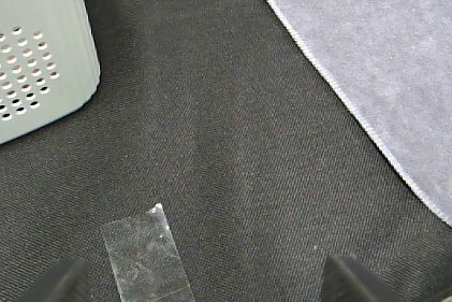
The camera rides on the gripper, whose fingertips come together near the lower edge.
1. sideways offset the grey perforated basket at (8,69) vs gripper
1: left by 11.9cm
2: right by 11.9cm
1
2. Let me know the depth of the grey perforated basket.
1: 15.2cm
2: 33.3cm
2
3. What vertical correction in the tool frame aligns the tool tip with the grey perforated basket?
up by 0.5cm
